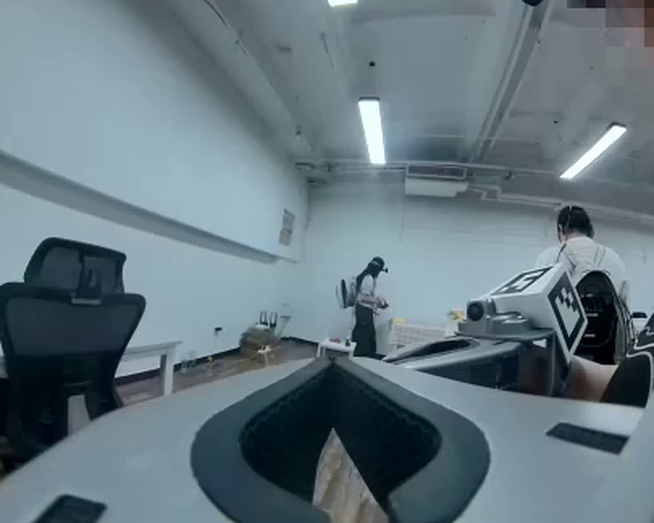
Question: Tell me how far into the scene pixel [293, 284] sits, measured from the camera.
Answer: around 426.7 centimeters

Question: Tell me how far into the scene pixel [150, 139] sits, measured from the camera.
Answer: around 147.3 centimeters

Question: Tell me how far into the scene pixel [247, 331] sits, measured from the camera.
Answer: around 324.8 centimeters

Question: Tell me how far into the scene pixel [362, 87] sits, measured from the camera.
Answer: around 236.8 centimeters

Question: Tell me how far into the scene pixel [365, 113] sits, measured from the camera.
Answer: around 206.6 centimeters

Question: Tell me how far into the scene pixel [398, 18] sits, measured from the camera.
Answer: around 147.7 centimeters

